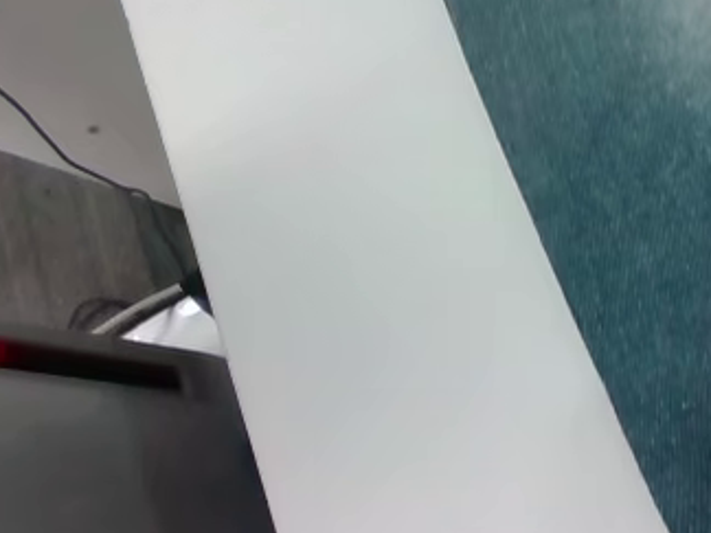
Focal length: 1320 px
Between point (16,231) and point (202,523), how far is it (mm)?
Answer: Approximately 838 mm.
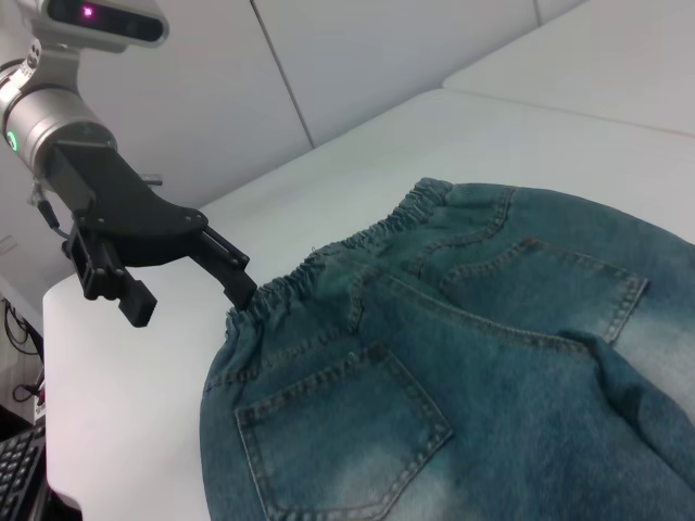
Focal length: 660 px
Between point (530,378) and the keyboard at (16,478), how far is it (mm)?
Answer: Approximately 401 mm.
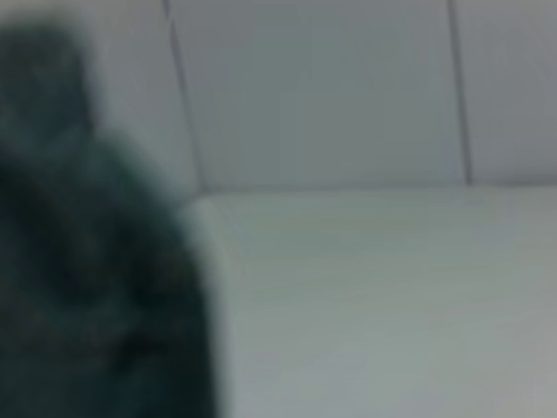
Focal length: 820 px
Between point (192,14) and point (510,110), how far is it (mm)?
Answer: Approximately 433 mm.
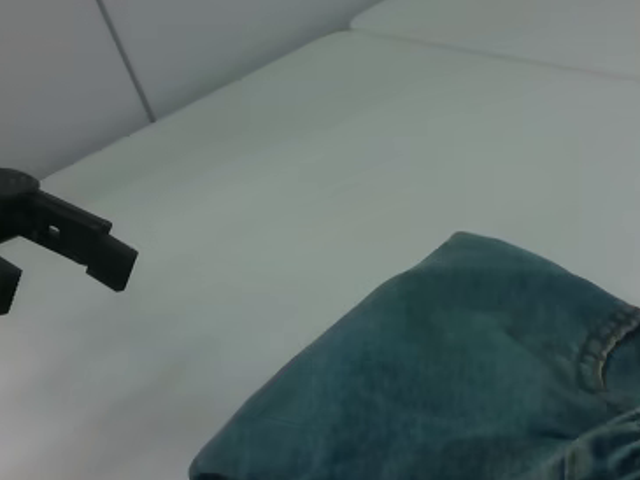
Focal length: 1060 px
Between point (262,296) and the shorts at (476,431), how far is it (mm)?
Answer: Approximately 222 mm.
